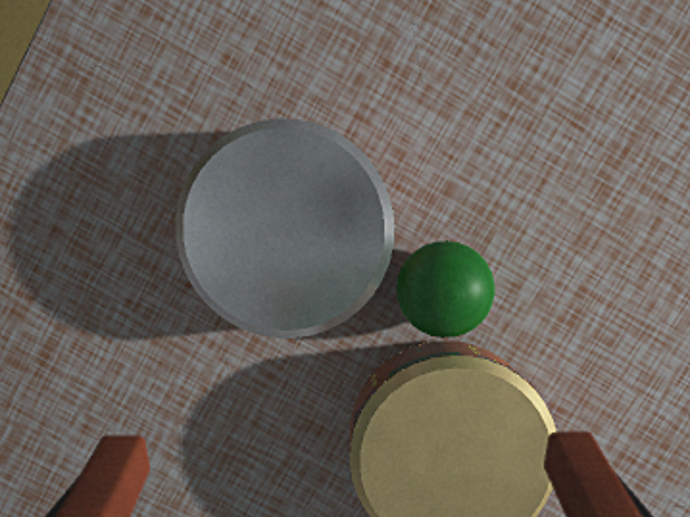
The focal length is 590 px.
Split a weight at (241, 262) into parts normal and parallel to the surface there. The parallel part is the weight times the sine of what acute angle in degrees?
0
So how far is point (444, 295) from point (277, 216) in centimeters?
7
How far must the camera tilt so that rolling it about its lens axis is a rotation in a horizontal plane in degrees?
5
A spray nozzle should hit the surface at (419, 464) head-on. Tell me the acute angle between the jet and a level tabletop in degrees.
90
